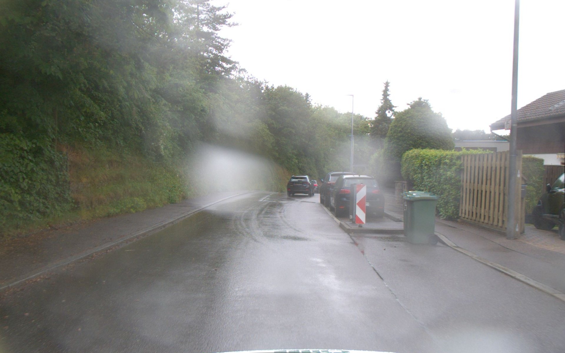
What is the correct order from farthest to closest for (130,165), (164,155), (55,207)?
(164,155), (130,165), (55,207)

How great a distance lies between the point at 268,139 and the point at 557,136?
43.8m

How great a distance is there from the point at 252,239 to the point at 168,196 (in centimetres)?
937

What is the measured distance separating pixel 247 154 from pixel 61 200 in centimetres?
3832

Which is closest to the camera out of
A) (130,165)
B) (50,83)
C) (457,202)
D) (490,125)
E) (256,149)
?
(50,83)

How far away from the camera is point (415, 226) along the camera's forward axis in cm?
1046

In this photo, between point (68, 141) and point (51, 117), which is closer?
point (51, 117)

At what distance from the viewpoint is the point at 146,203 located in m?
17.2

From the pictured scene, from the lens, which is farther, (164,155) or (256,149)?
(256,149)

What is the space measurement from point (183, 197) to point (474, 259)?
16.6 m

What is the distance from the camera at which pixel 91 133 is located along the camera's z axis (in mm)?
14830

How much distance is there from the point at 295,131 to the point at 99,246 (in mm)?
66120

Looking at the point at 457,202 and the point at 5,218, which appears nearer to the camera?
the point at 5,218

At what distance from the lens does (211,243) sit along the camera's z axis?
10477mm

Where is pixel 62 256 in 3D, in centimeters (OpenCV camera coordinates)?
(-372, 131, 786)

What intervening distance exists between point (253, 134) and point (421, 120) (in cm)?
3556

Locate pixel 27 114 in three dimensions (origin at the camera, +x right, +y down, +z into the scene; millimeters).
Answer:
(-5389, -1170, 9878)

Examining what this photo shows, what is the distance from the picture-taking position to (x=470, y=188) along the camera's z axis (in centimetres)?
1354

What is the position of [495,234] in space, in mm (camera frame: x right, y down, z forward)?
(4860, 1347, 11095)

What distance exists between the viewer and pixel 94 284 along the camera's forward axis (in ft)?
49.0

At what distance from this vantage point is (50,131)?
11.1 meters

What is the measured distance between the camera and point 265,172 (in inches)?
2442

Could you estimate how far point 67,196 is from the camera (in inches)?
486
